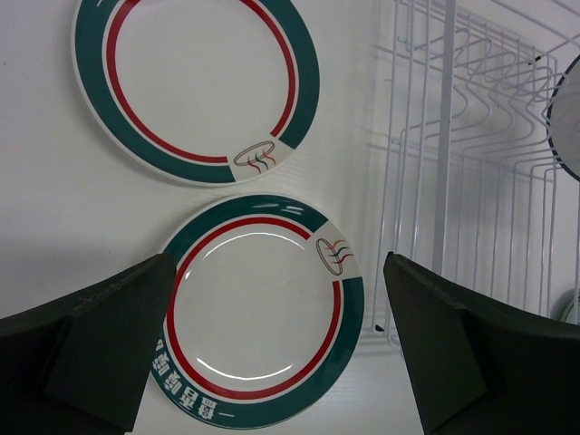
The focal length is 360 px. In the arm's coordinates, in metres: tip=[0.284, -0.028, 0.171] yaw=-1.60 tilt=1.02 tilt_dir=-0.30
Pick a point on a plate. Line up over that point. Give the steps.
Plate: at (200, 109)
Spot straight below the gripper: (206, 257)
Error right in the picture ≈ -0.009 m
Error up in the picture ≈ 0.125 m
Picture right, in the arm's axes = (cos(yaw), sin(yaw)) = (cos(-1.60), sin(-1.60)) = (-0.029, -1.000)
Picture up, in the arm's axes = (-sin(yaw), cos(yaw)) = (1.000, -0.029)
Move = error right × picture right + error up × picture up = -0.009 × (-0.029, -1.000) + 0.125 × (1.000, -0.029) = (0.125, 0.005) m
Goal = tip + move = (0.284, -0.028) + (0.125, 0.005) = (0.409, -0.023) m
Distance to move = √(0.125² + 0.005²) = 0.125 m
Lined up before moving (within 0.02 m)? 0.125 ≥ 0.02, so no
